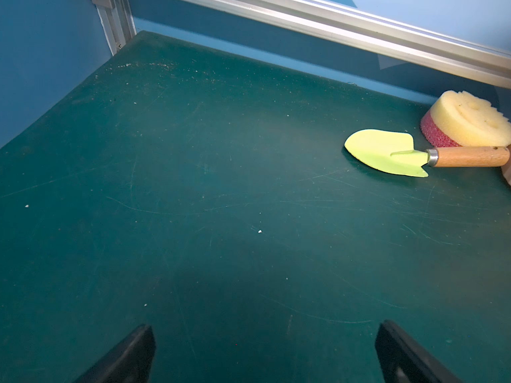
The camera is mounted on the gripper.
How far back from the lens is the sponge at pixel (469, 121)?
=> 28.2 centimeters
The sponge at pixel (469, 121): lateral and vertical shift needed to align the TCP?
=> right 25.8 centimeters, up 4.4 centimeters
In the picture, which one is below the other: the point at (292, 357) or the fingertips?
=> the point at (292, 357)
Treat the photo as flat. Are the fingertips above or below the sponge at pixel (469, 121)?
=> below
